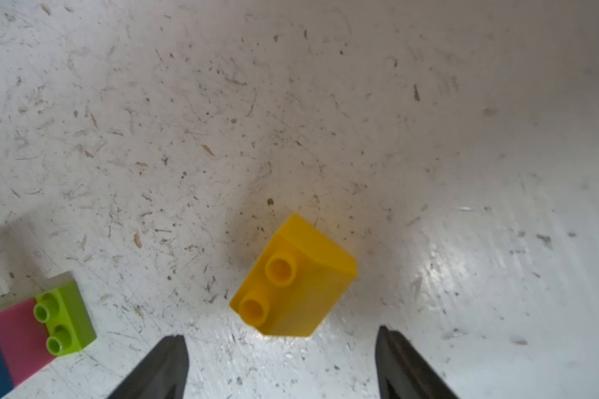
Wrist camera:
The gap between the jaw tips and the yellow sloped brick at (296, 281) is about 24 millimetres.
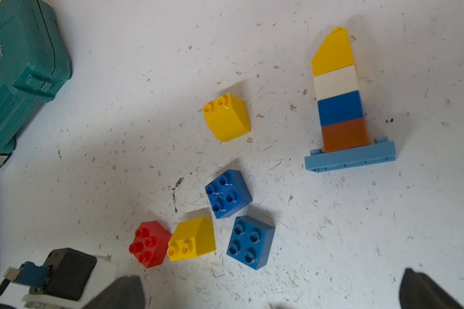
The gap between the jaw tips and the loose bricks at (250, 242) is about 135 millimetres.
